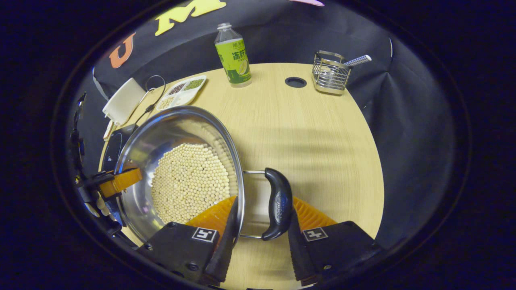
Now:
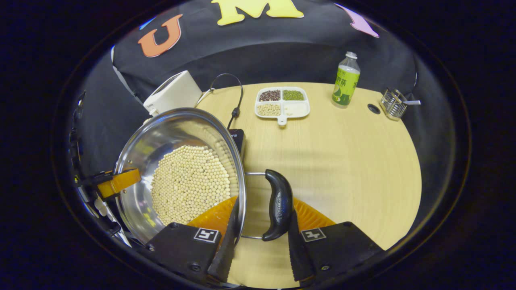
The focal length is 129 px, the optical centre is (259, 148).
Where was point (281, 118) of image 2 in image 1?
hidden
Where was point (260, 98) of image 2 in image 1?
[169, 93]
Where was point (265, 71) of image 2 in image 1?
[192, 65]
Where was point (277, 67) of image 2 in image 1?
[202, 59]
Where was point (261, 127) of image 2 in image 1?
hidden
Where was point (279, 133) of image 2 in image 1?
hidden
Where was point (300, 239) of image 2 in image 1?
on the gripper
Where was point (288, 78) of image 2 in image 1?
[214, 67]
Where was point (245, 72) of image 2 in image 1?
[176, 69]
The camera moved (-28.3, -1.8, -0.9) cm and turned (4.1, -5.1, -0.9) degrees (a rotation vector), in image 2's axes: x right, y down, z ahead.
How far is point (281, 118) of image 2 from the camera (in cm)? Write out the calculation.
Same point in image 1: hidden, so can't triangulate
Depth by eye ≈ 31.9 cm
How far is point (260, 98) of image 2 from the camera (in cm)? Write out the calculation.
Same point in image 1: (169, 93)
Lens distortion: too large to triangulate
Depth by eye ≈ 38.4 cm
